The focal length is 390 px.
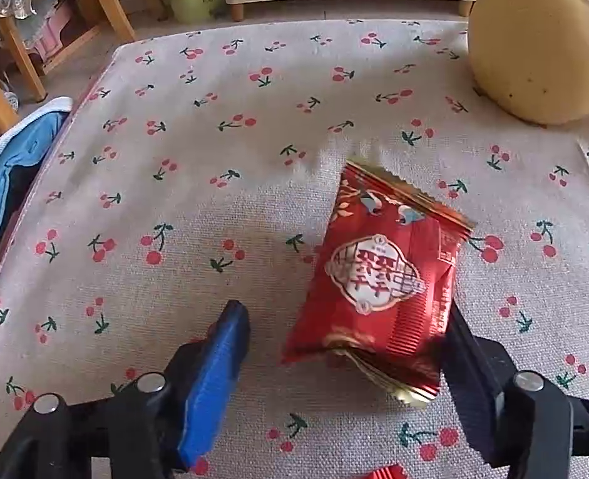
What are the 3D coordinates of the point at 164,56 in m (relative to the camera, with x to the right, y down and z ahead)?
(-0.092, -0.122, 0.232)

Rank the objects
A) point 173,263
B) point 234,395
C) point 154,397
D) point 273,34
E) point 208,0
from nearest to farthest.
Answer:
point 154,397 → point 234,395 → point 173,263 → point 273,34 → point 208,0

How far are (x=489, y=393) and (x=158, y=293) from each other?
0.116m

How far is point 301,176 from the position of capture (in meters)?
0.160

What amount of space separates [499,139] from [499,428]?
14.2 cm

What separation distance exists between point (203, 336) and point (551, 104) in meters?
0.179

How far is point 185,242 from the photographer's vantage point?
0.149m

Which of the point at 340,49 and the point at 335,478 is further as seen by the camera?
the point at 340,49

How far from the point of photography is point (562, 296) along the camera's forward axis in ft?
0.387

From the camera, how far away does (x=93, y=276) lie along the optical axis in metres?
0.145

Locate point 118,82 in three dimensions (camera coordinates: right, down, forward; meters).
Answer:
(-0.121, -0.101, 0.222)

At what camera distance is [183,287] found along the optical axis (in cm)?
13.9

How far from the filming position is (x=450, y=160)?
0.155 metres

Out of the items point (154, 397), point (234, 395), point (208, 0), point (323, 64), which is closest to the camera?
point (154, 397)

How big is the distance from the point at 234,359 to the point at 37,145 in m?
0.193

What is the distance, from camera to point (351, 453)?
0.103 m

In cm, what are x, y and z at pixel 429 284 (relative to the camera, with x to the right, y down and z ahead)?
(3.7, 1.3, 10.1)

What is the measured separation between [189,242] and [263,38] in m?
0.156

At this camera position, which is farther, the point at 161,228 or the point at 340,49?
the point at 340,49

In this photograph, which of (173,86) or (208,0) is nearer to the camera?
(173,86)

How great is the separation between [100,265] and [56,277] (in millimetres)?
25

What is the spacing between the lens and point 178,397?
7.6 cm

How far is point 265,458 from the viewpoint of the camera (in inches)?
4.13
